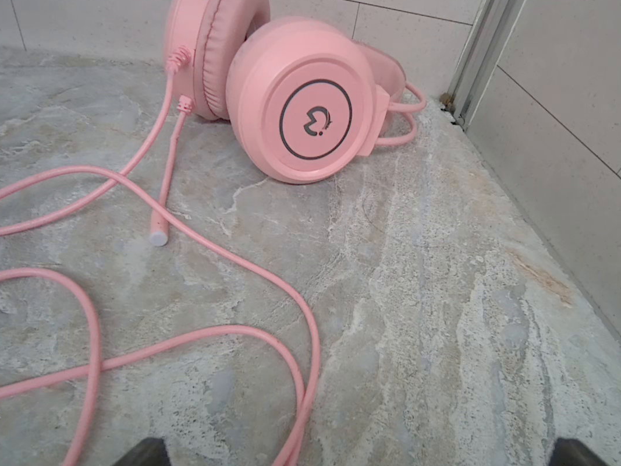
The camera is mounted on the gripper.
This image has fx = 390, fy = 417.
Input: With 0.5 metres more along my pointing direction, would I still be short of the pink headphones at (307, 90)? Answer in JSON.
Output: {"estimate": false}
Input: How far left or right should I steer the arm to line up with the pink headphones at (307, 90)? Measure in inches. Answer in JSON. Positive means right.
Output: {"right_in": -1.1}
